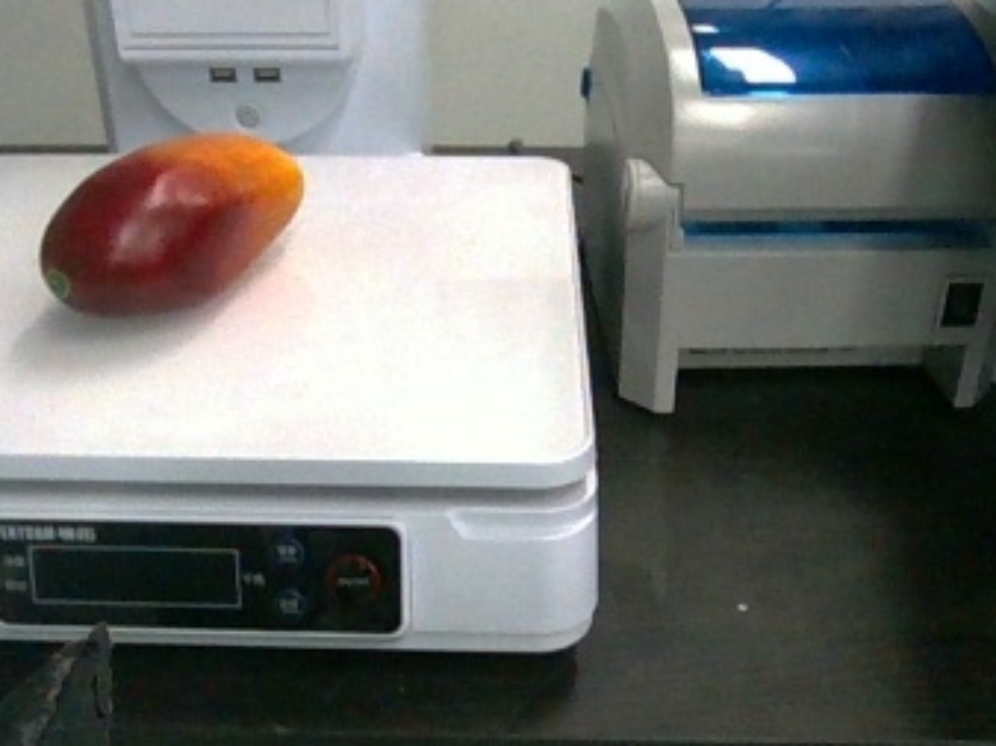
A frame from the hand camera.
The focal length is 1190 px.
For alignment with the mango, the direction of travel is left.
The mango lies ahead of the gripper tips, along the gripper axis, by 32 centimetres.
